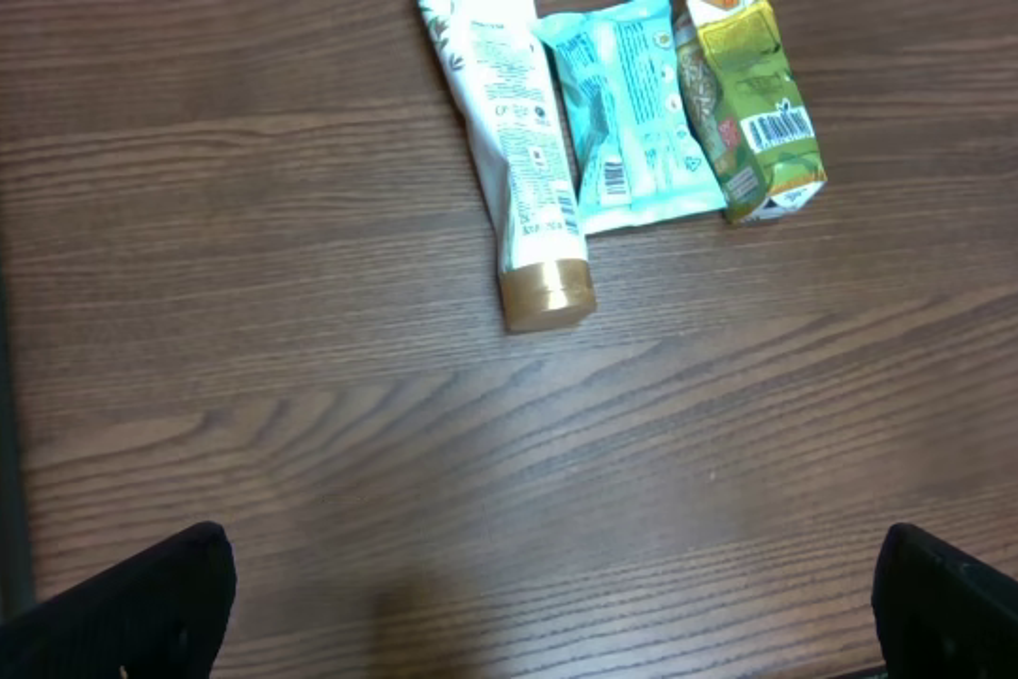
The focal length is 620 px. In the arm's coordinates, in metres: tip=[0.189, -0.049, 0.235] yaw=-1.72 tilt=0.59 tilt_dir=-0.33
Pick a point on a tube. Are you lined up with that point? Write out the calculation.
Tube: at (489, 48)
Where the gripper would land: (488, 455)
Gap right in the image ≈ -0.006 m
Gap up in the image ≈ 0.219 m
Image right, in the arm's axes = (cos(yaw), sin(yaw)) = (cos(-1.72), sin(-1.72)) = (-0.149, -0.989)
Image up, in the arm's axes = (-sin(yaw), cos(yaw)) = (0.989, -0.149)
Move = gap right × image right + gap up × image up = -0.006 × (-0.149, -0.989) + 0.219 × (0.989, -0.149) = (0.217, -0.027) m
Target = tip + move = (0.189, -0.049) + (0.217, -0.027) = (0.406, -0.076) m
Distance to move = √(0.217² + (-0.027)²) = 0.219 m
Lined up (within 0.02 m)? 0.219 ≥ 0.02, so no
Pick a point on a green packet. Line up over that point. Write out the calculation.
Green packet: at (749, 114)
Where the gripper would land: (488, 455)
Gap right in the image ≈ 0.130 m
Gap up in the image ≈ 0.179 m
Image right, in the arm's axes = (cos(yaw), sin(yaw)) = (cos(-1.72), sin(-1.72)) = (-0.149, -0.989)
Image up, in the arm's axes = (-sin(yaw), cos(yaw)) = (0.989, -0.149)
Move = gap right × image right + gap up × image up = 0.130 × (-0.149, -0.989) + 0.179 × (0.989, -0.149) = (0.158, -0.155) m
Target = tip + move = (0.189, -0.049) + (0.158, -0.155) = (0.347, -0.204) m
Distance to move = √(0.158² + (-0.155)²) = 0.221 m
Lined up before moving (within 0.02 m)? 0.221 ≥ 0.02, so no
